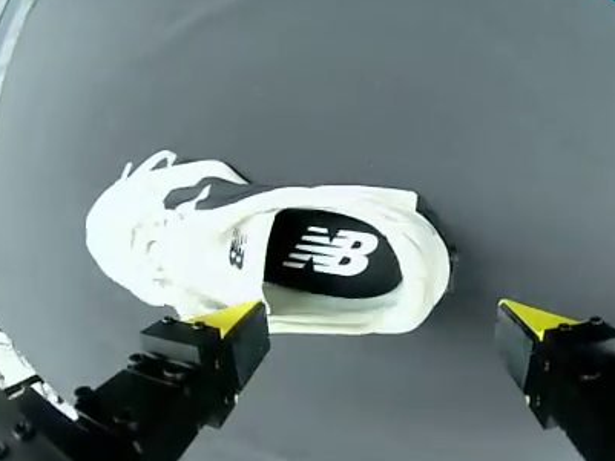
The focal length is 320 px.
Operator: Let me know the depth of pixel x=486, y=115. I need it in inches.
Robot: 8.1 inches
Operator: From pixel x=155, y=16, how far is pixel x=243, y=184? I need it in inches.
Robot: 8.8 inches
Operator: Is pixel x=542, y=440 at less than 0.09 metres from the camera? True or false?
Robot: false
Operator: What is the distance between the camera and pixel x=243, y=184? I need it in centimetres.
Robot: 25.2 centimetres
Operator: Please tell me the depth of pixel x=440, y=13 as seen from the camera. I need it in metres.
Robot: 0.204 metres
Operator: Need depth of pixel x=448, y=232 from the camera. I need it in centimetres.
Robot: 22.2 centimetres
